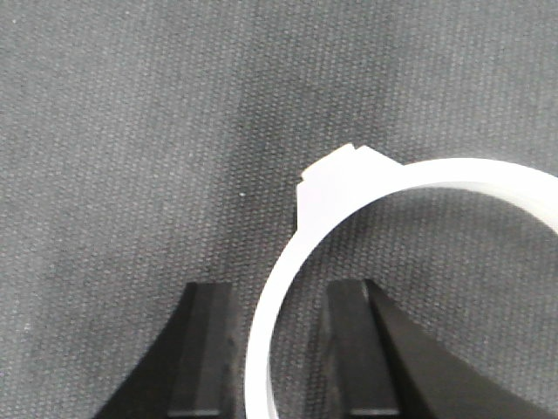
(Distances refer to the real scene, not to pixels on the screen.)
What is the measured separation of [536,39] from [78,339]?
0.198 metres

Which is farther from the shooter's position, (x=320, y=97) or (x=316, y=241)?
(x=320, y=97)

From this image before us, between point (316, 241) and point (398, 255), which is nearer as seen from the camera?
point (316, 241)

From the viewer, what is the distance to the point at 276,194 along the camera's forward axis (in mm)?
158

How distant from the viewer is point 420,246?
153mm

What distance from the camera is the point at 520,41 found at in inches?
6.18

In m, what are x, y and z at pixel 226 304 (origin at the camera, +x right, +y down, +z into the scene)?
(-0.012, 0.025, 0.100)

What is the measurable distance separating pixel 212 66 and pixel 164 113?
25 mm

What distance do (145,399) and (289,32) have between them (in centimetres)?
13.4

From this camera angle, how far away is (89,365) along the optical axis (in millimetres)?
156

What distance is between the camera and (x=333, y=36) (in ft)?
0.531

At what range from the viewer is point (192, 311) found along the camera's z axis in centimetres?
9.7

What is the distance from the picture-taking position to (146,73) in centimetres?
16.5

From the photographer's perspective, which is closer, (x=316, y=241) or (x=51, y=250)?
(x=316, y=241)

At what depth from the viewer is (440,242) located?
0.153 meters

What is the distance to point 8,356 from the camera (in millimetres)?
158

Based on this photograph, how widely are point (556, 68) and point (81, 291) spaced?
0.621ft

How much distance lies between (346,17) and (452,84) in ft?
0.152

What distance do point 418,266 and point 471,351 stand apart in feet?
0.109

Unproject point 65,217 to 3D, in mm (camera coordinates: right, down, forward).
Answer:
(-79, 8, 162)

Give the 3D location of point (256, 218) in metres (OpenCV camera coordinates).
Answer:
(-0.008, 0.008, 0.157)
